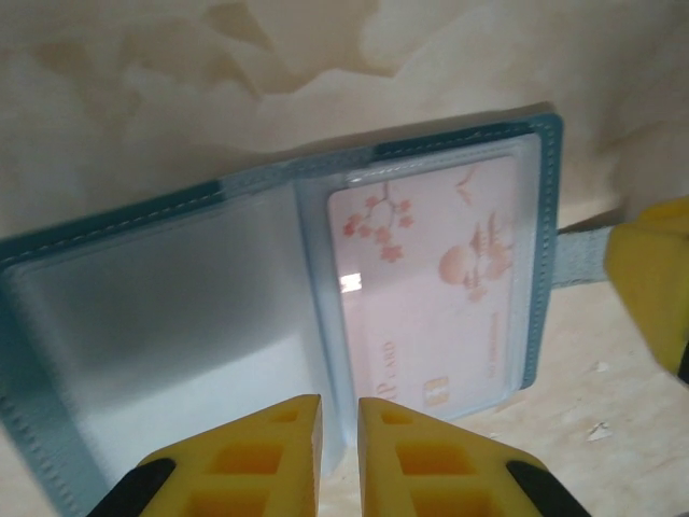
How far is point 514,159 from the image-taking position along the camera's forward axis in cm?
11.8

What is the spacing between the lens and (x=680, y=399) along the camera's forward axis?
0.209 m

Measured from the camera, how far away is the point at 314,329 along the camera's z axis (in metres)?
0.128

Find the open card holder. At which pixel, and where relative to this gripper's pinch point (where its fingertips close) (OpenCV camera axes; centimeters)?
(109, 221), offset (-5.7, -4.4, 1.0)

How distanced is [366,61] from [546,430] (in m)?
0.174

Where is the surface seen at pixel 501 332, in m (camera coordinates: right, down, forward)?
(0.055, 0.023, 0.141)

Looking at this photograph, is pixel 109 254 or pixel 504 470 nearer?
pixel 504 470

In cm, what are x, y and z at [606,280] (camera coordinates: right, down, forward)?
(10.3, 0.7, 16.0)

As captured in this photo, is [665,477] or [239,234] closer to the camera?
[239,234]

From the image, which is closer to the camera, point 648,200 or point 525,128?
point 525,128

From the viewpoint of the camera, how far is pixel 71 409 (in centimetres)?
12.1

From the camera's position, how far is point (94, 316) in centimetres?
11.1

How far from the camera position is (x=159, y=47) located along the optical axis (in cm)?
9.2

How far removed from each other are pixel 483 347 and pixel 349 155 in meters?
0.078

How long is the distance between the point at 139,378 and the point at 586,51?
159mm

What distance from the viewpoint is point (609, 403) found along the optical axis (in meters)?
0.194

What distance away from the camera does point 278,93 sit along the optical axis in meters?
0.103

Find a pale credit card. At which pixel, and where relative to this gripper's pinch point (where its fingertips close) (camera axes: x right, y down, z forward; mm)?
(431, 291), offset (27, -26, 30)

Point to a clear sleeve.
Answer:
(193, 323)

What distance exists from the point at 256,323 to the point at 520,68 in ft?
0.339
